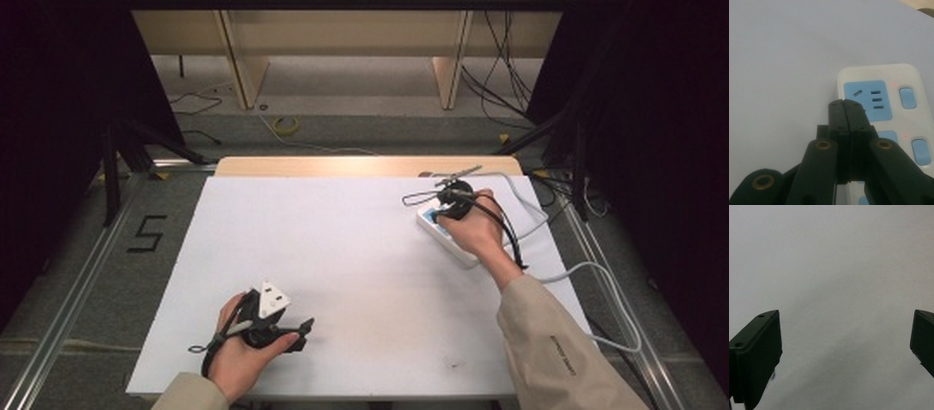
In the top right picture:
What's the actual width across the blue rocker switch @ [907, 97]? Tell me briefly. Around 11 millimetres, I'd say.
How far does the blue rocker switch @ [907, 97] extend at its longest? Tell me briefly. Maybe 18 millimetres.
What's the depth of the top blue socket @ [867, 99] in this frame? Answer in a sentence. It's roughly 146 millimetres from the lens.
